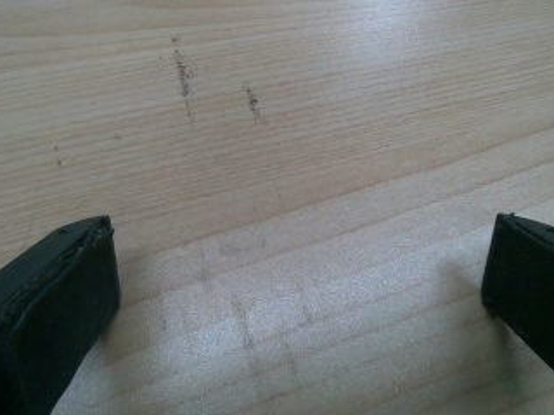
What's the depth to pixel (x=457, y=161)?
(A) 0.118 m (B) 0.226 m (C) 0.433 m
(A)
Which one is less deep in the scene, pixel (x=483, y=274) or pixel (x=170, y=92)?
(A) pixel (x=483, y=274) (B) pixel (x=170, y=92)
(A)
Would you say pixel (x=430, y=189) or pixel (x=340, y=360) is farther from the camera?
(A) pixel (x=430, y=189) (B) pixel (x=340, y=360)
(A)
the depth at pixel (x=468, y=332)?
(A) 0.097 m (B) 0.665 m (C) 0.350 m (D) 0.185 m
(A)
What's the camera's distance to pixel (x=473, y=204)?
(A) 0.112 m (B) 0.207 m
(A)
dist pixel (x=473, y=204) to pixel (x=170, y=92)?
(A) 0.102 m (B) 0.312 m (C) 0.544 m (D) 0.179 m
(A)
